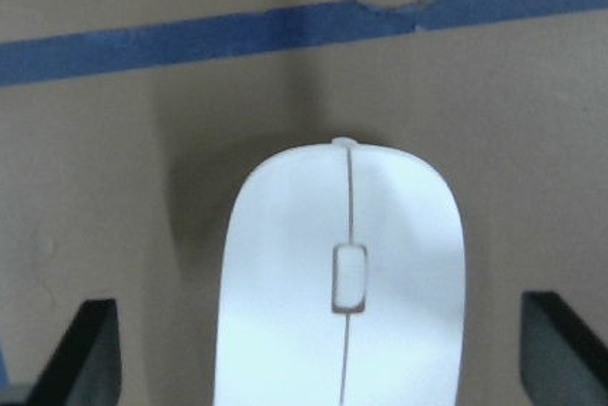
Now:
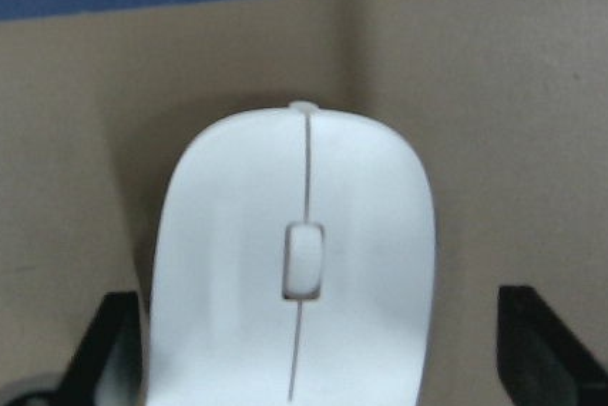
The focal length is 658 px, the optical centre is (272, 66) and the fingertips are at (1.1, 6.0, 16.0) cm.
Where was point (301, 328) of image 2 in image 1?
[349, 339]
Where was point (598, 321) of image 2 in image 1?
out of view
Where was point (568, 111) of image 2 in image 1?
[580, 140]
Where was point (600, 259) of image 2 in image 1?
out of view
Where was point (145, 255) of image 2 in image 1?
[207, 277]
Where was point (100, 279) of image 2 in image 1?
[167, 299]
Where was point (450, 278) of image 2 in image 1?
[480, 292]
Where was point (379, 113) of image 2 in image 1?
[411, 146]
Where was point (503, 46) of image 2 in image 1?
[518, 84]
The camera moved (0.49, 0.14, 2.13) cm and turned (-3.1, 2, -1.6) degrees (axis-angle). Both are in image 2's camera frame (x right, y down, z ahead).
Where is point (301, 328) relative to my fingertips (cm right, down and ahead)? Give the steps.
Match in image 1: (349, 339)
Lens distortion: small
Corrected for the turn = (349, 339) rotated by (3.1, -2, 1.6) degrees = (317, 299)
Disparity in y = 299 - 328 = -29 px
Pixels from centre = 299 - 66 = 233 px
Depth = (focal length × move down - pixels from centre × move ahead) / disparity = (658 × 0.14 - 233 × 2.13) / (-29) = (92.12 - 496.29) / (-29) = -404.17 / (-29) = 13.9 cm
Right of the camera = (x - centre x) × depth / focal length = (301 - 272) × 13.9 / 658 = 0.6 cm
Down from the camera = (y - centre y) × depth / focal length = (328 - 66) × 13.9 / 658 = 5.5 cm
From the fingertips = (right, down, depth) - fingertips = (0.6, 5.5, 13.9) - (1.1, 6.0, 16.0) = (-0.5, -0.5, -2.1) cm
Would closing now pinch that exact spot? yes
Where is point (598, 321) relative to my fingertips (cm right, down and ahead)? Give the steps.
Match in image 1: out of view, so can't triangulate
Estimated depth ≈ 16.7 cm
Right of the camera = (x - centre x) × depth / focal length = (598 - 272) × 16.7 / 658 = 8.3 cm
Down from the camera = (y - centre y) × depth / focal length = (321 - 66) × 16.7 / 658 = 6.5 cm
From the fingertips = (right, down, depth) - fingertips = (8.3, 6.5, 16.7) - (1.1, 6.0, 16.0) = (7.2, 0.5, 0.7) cm
Would closing now pinch that exact spot? no
